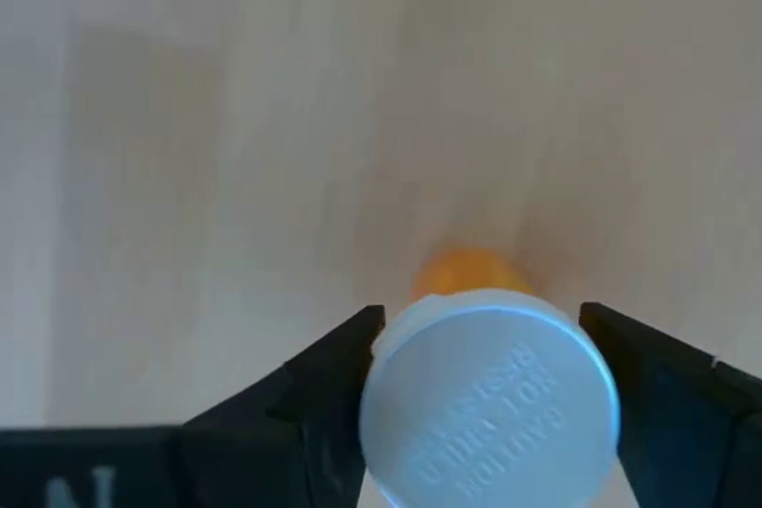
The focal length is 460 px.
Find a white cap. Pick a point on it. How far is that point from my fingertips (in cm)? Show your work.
Where the fingertips would meet: pixel (486, 330), depth ≈ 10.9 cm
White cap: pixel (488, 422), depth ≈ 7.8 cm
Ahead = object depth - fingertip depth = 7.8 - 10.9 = -3.1 cm
Right of the fingertips ≈ -0.3 cm
Down from the fingertips ≈ 1.1 cm
Total distance = sqrt(ahead^2 + right^2 + down^2) = sqrt((-3.1)^2 + (-0.3)^2 + 1.1^2) = 3.3 cm
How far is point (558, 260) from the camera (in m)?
0.141
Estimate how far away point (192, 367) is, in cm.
15.3
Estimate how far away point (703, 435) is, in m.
0.066
